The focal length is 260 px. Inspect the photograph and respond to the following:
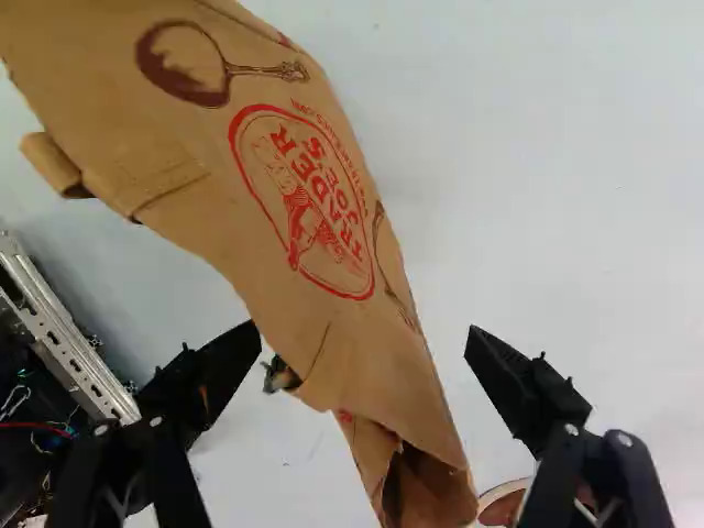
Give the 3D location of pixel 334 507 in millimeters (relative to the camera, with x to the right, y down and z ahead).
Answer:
(-65, 561, 625)

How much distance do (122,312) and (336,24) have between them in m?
0.52

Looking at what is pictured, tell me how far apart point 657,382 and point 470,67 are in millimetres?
717

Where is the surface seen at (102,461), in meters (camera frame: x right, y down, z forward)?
(-0.090, 0.065, 0.088)

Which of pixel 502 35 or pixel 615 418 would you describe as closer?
pixel 502 35

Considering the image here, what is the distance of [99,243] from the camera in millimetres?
387

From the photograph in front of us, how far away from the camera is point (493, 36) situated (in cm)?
29.8

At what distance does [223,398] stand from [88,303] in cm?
46.2

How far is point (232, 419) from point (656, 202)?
32.41 inches

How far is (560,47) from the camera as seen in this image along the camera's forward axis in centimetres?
30.8

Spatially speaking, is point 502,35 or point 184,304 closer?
point 502,35

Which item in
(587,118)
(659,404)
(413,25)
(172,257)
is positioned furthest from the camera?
(659,404)

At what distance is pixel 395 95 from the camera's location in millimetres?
312

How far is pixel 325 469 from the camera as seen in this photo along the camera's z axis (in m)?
0.58

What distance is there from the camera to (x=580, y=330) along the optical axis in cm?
46.1

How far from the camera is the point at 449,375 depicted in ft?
1.59

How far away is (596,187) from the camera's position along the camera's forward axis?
0.37 m

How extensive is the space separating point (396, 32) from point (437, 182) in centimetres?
17.1

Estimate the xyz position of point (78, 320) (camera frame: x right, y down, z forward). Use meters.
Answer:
(-0.473, 0.077, 0.428)

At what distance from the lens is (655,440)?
60.6 centimetres

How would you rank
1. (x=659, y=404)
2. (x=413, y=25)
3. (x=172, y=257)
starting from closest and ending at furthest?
1. (x=413, y=25)
2. (x=172, y=257)
3. (x=659, y=404)

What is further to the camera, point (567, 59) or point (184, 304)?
point (184, 304)

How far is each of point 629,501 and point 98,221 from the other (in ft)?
1.90
